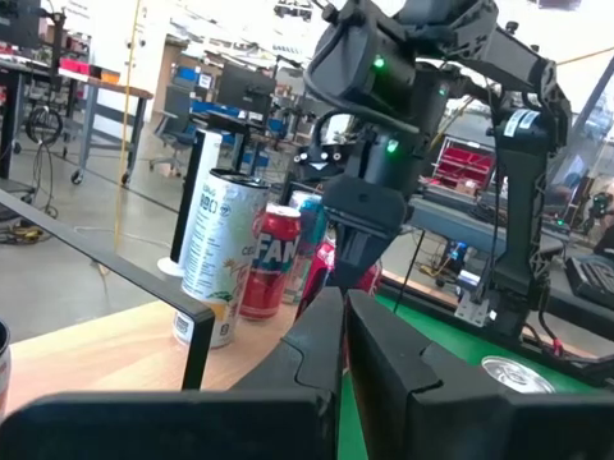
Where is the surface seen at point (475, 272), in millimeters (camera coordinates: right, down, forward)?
(304, 78, 746)

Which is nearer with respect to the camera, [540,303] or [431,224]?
[540,303]

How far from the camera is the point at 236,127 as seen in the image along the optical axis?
293.8cm

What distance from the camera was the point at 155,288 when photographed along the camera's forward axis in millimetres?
166

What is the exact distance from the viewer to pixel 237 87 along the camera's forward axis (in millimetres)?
3074

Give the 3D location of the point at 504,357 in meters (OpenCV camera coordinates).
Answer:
(0.321, 0.207, 0.667)

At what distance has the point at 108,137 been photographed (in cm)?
440.4

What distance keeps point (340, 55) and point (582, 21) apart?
373.1cm

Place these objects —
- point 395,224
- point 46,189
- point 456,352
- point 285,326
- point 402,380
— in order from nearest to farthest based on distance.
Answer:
point 402,380 < point 395,224 < point 285,326 < point 456,352 < point 46,189

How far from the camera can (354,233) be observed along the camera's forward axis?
32.6 cm

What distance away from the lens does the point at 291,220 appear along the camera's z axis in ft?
1.409

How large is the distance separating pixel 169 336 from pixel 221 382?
7.6 cm

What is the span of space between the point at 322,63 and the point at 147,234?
9.506ft

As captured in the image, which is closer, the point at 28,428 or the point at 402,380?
the point at 28,428

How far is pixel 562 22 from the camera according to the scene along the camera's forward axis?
3139 mm

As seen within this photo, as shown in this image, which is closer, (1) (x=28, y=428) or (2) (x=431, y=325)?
(1) (x=28, y=428)

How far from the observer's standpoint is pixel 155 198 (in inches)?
150.29

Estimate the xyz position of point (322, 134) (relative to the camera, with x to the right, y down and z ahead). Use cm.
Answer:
(1.4, -8.7, 38.0)

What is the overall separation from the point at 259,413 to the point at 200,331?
141 mm

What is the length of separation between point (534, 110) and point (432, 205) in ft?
2.522

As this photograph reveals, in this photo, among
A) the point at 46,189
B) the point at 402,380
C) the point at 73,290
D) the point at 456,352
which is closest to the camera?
the point at 402,380

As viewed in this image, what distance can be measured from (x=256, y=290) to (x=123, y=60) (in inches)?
149.93

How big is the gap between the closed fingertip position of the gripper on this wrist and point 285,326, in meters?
0.368

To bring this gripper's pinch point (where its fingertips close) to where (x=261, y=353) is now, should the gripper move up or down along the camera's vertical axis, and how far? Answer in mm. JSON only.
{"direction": "down", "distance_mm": 99}

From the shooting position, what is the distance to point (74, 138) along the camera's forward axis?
14.018 ft

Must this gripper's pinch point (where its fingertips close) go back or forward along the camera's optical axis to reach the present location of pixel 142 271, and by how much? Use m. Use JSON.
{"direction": "forward", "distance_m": 0.065}

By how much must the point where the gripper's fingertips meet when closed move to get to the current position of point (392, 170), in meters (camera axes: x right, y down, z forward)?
(0.063, -0.071, 0.246)
